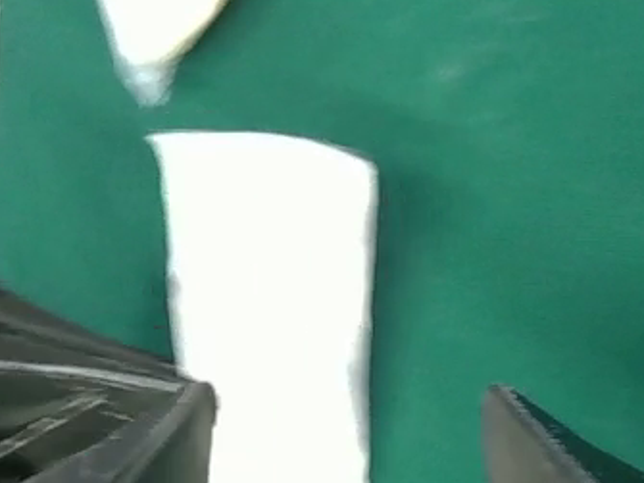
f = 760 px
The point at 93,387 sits 23.5 centimeters from the camera.
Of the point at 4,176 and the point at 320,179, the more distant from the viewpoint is the point at 4,176.
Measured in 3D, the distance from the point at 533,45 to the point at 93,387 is 16.1 centimeters.
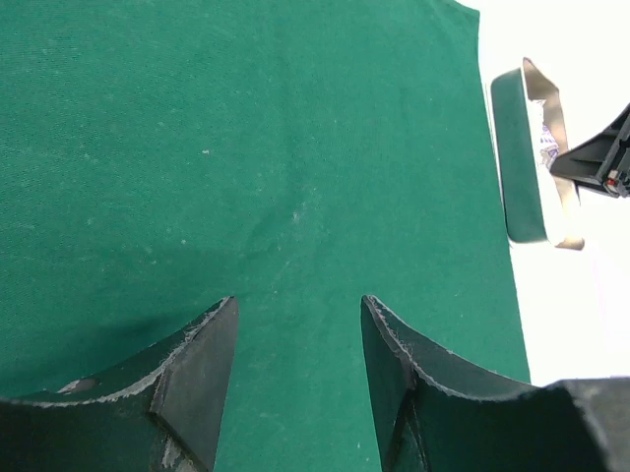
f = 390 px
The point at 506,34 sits 54.1 centimeters from the camera.
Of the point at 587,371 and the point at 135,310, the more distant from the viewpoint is the point at 587,371.
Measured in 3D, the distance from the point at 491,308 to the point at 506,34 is 40.5 centimeters.
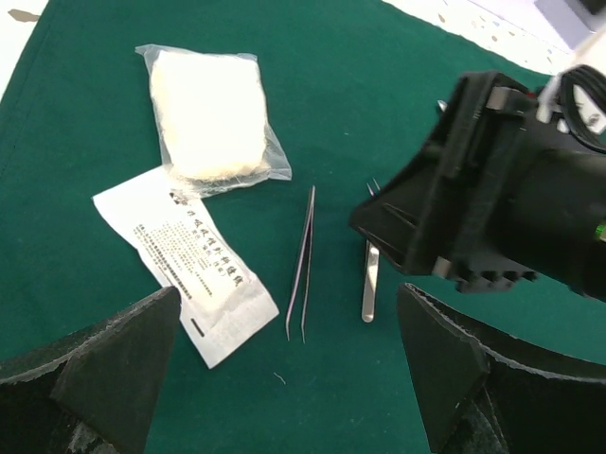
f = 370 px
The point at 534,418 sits 6.2 centimeters from the camera.
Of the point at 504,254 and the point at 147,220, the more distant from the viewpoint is the point at 147,220.
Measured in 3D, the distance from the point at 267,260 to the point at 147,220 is 8.3 centimeters.
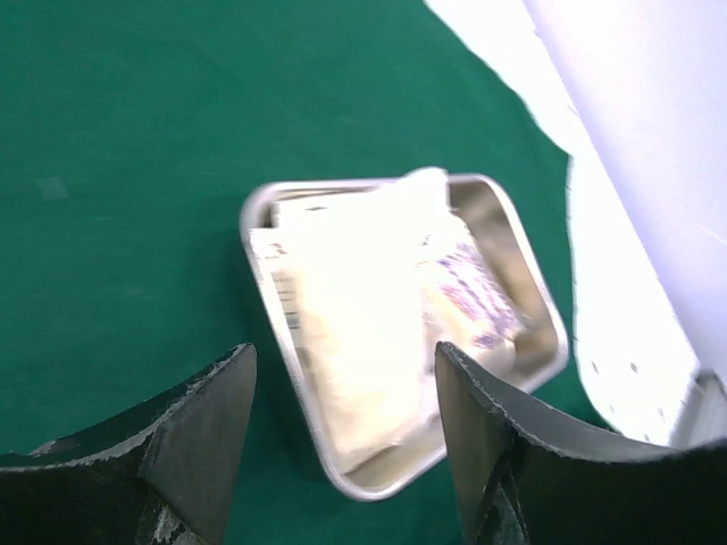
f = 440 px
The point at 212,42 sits 27.8 centimeters from the camera.
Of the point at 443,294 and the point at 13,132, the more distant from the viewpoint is the point at 443,294.
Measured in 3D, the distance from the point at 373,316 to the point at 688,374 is 61.7 centimeters.
